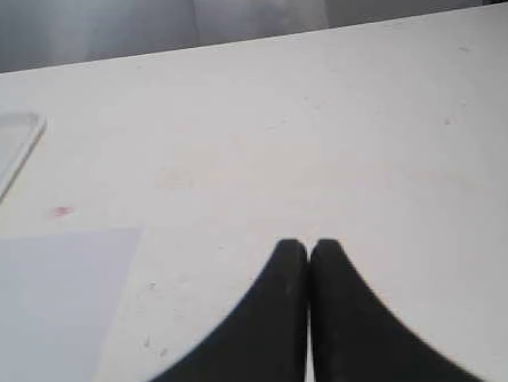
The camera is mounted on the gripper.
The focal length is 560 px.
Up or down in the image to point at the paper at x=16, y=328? down
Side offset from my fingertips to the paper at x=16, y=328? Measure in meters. left by 0.171 m
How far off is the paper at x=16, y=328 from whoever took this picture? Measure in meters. 0.344 m
